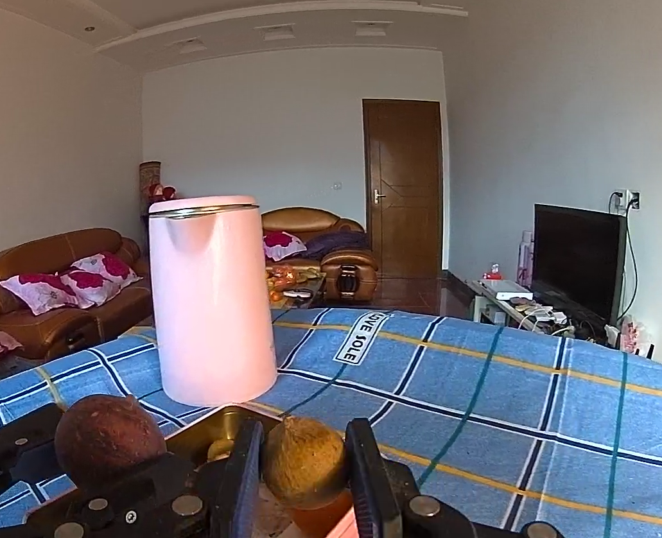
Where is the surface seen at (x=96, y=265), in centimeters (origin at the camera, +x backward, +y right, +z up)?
(-255.3, -171.7, 7.8)

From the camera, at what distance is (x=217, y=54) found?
3.966 meters

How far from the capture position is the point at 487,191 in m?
3.161

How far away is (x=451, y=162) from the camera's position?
13.665 ft

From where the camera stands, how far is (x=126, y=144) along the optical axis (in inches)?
150.57

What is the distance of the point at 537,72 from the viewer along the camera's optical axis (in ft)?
6.634

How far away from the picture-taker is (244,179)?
4246mm

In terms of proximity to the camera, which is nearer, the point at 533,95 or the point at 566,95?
the point at 566,95

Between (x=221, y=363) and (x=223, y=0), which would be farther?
(x=223, y=0)

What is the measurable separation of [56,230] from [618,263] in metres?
3.756

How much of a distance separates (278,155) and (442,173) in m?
1.837

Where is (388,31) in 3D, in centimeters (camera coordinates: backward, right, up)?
(-359.7, 64.3, 253.3)

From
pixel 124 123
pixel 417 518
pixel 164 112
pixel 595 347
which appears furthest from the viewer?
pixel 164 112

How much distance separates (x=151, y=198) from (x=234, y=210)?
13.731ft

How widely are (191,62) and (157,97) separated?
0.575m

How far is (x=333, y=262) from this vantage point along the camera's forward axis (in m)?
3.394

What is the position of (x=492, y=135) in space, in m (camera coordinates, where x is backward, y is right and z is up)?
(-2.942, 1.326, 1.134)

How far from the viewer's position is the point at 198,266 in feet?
1.199

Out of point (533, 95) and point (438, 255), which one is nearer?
point (533, 95)

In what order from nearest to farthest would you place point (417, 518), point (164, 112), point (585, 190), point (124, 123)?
point (417, 518), point (585, 190), point (124, 123), point (164, 112)

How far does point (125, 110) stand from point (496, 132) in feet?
12.274

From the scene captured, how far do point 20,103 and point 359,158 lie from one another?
3.409 metres

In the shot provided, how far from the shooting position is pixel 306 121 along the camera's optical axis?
416.9 cm
